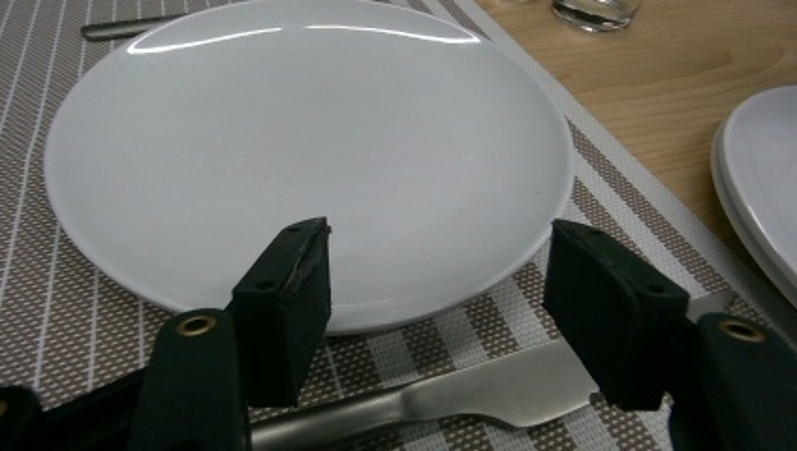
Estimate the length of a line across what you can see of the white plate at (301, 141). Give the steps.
Real size ≈ 20.5 cm
Edge pixels: (46, 167), (574, 167)
Size in pixels = 574 - 46 = 528 px
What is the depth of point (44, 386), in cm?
12.7
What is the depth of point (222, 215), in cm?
16.4
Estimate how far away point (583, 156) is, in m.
0.22
